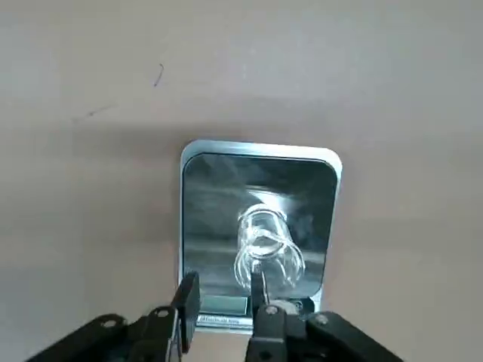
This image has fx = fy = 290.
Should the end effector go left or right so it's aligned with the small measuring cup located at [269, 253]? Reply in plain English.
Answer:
Compared with the jaws, the small measuring cup located at [269, 253] is off to the right.
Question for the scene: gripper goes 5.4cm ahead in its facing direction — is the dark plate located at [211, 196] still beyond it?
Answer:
yes
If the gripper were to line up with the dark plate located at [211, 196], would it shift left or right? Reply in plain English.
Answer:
For alignment with the dark plate located at [211, 196], the direction of travel is left.
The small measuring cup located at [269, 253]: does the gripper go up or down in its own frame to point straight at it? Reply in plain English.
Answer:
In the end effector's frame, the vertical direction toward the small measuring cup located at [269, 253] is down.
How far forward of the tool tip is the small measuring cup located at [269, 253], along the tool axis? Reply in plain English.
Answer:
The fingertips would draw even with the small measuring cup located at [269, 253] after a forward move of 11.0cm.
